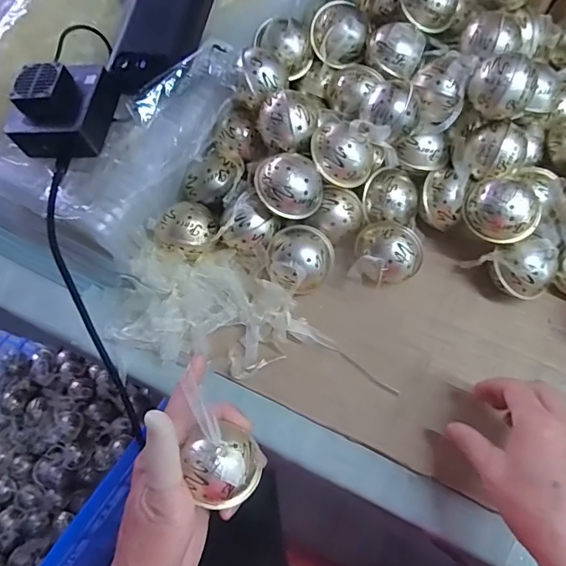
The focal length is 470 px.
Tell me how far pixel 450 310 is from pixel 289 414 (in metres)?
0.173

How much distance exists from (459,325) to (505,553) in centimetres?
18.2

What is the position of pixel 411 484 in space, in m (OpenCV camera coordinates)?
(0.104, 0.162, 0.377)

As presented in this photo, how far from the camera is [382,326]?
0.423 m

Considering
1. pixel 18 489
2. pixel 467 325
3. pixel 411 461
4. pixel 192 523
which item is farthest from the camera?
pixel 18 489

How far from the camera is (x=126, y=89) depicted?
424 millimetres

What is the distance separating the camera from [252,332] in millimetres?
418

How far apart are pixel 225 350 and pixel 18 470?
0.870 meters

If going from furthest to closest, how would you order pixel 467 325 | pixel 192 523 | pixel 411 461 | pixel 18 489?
pixel 18 489 > pixel 467 325 > pixel 411 461 > pixel 192 523

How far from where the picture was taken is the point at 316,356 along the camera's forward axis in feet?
1.356

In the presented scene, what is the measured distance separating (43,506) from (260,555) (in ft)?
2.076

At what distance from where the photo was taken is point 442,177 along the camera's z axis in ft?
1.415

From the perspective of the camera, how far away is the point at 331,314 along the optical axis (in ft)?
1.415

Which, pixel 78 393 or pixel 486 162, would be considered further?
pixel 78 393

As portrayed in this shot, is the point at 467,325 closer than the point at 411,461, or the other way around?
the point at 411,461

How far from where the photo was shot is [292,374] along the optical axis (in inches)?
16.11

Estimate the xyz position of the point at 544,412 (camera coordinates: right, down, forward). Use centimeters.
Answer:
(17.3, 8.5, 30.9)

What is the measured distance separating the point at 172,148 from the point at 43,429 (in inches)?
32.36

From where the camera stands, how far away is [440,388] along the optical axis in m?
0.405

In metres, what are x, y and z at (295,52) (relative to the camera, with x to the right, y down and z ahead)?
(0.012, -0.227, 0.460)

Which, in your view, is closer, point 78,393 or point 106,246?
point 106,246

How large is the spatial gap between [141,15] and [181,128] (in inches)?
4.97

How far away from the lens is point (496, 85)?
0.381m
